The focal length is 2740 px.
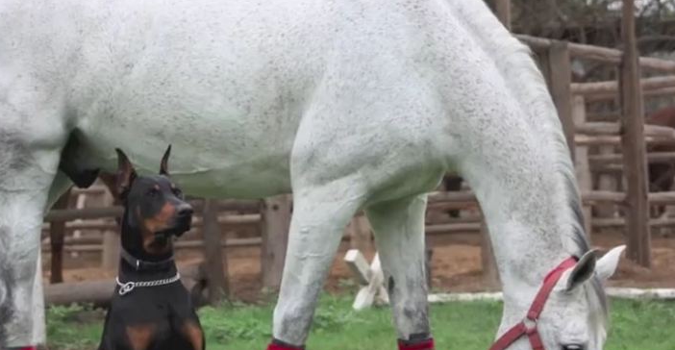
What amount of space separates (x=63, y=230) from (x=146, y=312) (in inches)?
532

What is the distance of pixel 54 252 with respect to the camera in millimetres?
20992

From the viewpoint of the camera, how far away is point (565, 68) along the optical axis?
1925cm

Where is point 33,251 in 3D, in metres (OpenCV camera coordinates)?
(-1.04, 0.26, 9.39)

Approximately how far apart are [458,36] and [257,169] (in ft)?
2.74

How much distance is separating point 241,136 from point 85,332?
8147 millimetres

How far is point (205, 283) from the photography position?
1963 centimetres

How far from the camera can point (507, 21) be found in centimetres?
1769

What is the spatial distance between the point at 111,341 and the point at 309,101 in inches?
43.0

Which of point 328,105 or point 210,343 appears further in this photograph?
point 210,343

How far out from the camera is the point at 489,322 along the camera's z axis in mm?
16015

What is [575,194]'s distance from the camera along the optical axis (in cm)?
848

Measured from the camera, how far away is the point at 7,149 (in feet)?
30.5

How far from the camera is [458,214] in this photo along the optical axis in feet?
102

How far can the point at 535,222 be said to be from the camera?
8387mm

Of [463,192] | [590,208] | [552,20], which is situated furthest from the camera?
[552,20]

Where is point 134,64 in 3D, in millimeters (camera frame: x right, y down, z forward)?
(-675, -365, 9106)

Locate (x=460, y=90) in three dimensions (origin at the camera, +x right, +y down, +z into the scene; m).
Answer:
(0.38, -0.26, 8.54)

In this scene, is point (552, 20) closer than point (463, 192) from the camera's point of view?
No

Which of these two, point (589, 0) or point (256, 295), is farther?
point (589, 0)

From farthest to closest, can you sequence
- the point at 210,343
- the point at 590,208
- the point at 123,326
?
the point at 590,208 → the point at 210,343 → the point at 123,326

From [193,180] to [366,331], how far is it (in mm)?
6495

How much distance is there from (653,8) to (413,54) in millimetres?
28212
